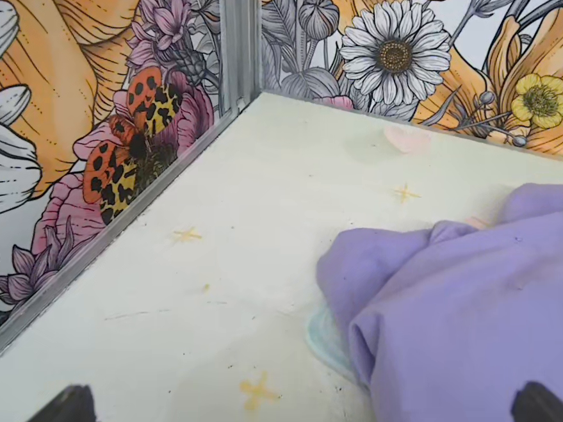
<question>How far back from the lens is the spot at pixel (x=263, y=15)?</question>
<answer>roughly 530mm</answer>
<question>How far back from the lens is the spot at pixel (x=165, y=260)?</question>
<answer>roughly 335mm</answer>
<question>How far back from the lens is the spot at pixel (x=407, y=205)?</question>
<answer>roughly 386mm</answer>
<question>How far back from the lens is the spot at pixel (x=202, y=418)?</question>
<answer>roughly 251mm</answer>
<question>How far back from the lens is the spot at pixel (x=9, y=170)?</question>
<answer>roughly 313mm</answer>
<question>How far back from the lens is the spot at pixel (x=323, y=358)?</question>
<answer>roughly 278mm</answer>
